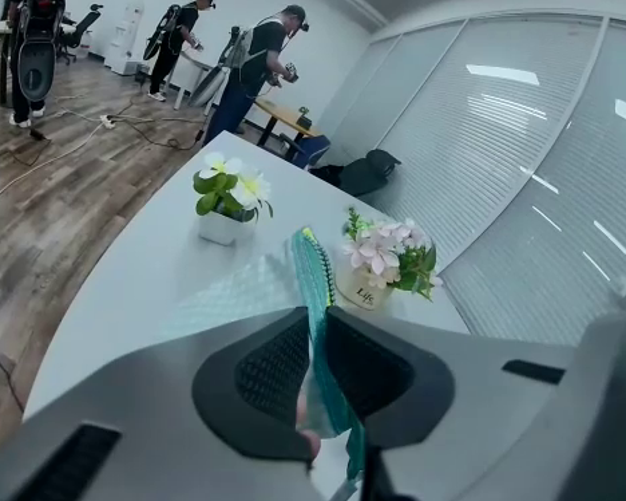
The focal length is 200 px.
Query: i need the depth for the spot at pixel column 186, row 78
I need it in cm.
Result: 207.6 centimeters
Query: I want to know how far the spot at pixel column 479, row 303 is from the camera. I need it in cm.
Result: 65.1 centimeters
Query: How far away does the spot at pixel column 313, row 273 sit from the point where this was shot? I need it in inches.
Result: 5.0 inches
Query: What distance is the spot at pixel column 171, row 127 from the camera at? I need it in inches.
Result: 68.0 inches
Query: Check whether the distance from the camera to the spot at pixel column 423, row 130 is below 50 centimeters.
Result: nope
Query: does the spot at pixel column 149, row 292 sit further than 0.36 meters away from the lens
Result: nope
